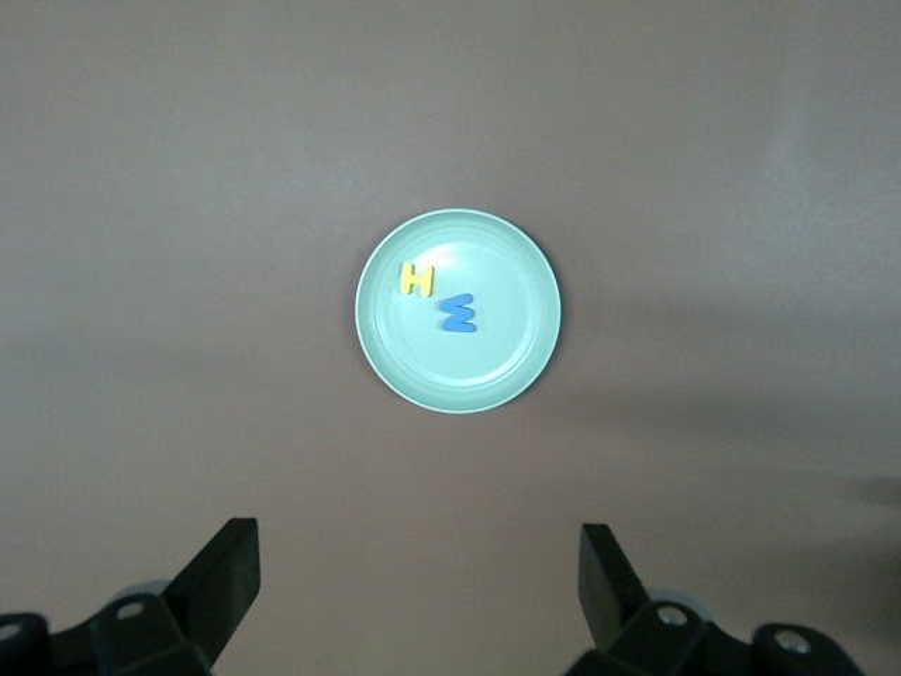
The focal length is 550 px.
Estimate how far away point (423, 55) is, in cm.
51.7
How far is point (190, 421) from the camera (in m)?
0.603
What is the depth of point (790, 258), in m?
0.517
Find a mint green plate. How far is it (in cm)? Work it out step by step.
Position in the image: (458, 345)
Edges: (355, 311), (559, 311)
Span in the image = 559 − 355 = 204 px
True span ≈ 19.9 cm
Distance from the camera = focal length × true span ÷ span in the image = 550 × 19.9 ÷ 204 = 53.7 cm
